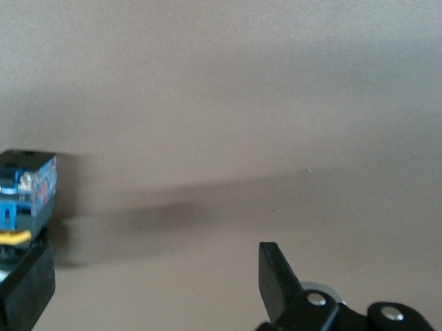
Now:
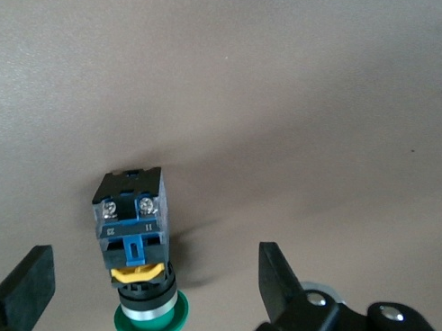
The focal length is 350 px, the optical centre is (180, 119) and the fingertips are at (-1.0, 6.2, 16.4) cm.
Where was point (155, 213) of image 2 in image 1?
[31, 187]
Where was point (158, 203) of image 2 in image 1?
[37, 181]
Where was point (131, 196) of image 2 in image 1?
[15, 169]
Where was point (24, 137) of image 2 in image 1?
out of view
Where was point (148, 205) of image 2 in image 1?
[27, 180]
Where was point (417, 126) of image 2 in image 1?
[281, 191]
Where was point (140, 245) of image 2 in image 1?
[14, 213]
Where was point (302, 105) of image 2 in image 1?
[193, 145]
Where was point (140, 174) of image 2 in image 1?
[34, 155]
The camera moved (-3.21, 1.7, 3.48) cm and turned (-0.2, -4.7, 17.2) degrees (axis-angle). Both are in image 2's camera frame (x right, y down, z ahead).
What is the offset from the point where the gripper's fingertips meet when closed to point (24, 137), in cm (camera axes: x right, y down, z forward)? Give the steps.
Match in image 1: out of view, so can't triangulate
Estimated depth ≈ 17.5 cm
Right of the camera = (x − centre x) × depth / focal length = (24 − 180) × 17.5 / 350 = -7.8 cm
Down from the camera = (y − centre y) × depth / focal length = (137 − 119) × 17.5 / 350 = 0.9 cm
Offset = (right, down, depth) − fingertips = (-7.8, 0.9, 17.5) − (-1.0, 6.2, 16.4) = (-6.8, -5.3, 1.1) cm
If I closed now, would that point be between the fingertips? no
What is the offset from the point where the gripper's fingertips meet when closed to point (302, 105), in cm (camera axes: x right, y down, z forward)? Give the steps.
Match in image 1: (193, 145)
Lens distortion: small
Corrected for the turn = (193, 145) rotated by (0.2, 4.7, -17.2) degrees = (228, 135)
Disparity in x = 228 − 302 = -74 px
Pixels from centre = 228 − 180 = 48 px
Depth = (focal length × move right − pixels from centre × move ahead) / disparity = (350 × (-3.21) − 48 × 3.48) / (-74) = (-1123.5 − 167.04) / (-74) = -1290.54 / (-74) = 17.4 cm
Right of the camera = (x − centre x) × depth / focal length = (302 − 180) × 17.4 / 350 = 6.1 cm
Down from the camera = (y − centre y) × depth / focal length = (105 − 119) × 17.4 / 350 = -0.7 cm
Offset = (right, down, depth) − fingertips = (6.1, -0.7, 17.4) − (-1.0, 6.2, 16.4) = (7.1, -6.9, 1.0) cm
If I closed now, would that point be between the fingertips? no
